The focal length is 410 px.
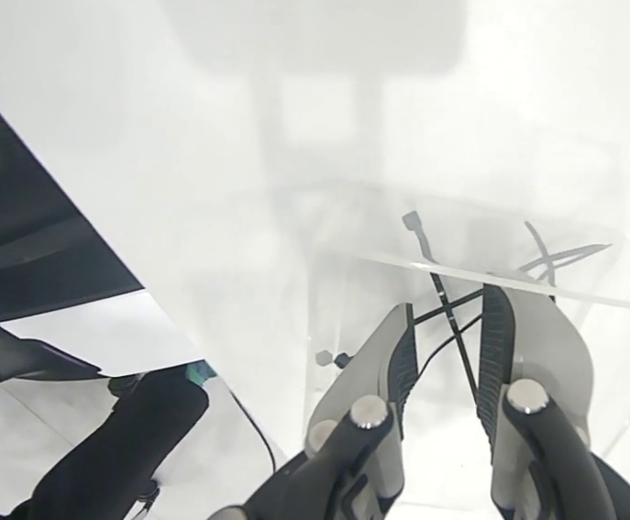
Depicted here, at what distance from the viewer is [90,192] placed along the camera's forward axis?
14.7cm

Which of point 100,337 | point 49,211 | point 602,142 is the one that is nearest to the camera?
point 602,142

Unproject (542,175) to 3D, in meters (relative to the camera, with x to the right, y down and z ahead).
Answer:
(0.066, -0.025, 0.108)

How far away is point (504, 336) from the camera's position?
0.306 ft

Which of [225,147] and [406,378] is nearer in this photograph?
[406,378]

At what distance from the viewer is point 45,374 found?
2.356 ft

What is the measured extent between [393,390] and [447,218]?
55 mm

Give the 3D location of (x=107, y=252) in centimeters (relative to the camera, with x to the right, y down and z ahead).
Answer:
(-22.9, -0.3, 60.4)

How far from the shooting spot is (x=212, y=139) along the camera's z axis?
130 mm

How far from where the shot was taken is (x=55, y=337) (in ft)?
2.138

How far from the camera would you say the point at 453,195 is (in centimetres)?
11.8

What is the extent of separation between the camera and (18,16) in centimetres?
12.8

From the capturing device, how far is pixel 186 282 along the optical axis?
156mm

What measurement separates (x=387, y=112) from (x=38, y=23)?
0.082 metres

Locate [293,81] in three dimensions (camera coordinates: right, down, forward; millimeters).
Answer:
(-3, -45, 117)

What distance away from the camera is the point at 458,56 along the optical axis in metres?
0.102

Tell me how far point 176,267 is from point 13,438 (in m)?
1.550

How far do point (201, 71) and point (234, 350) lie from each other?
0.093 meters

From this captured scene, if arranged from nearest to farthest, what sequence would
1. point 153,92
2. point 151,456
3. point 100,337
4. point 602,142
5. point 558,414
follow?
1. point 558,414
2. point 602,142
3. point 153,92
4. point 100,337
5. point 151,456

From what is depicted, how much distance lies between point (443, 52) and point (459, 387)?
11.8 centimetres

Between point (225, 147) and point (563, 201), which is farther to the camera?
point (225, 147)

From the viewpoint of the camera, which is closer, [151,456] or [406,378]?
[406,378]

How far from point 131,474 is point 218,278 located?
789mm
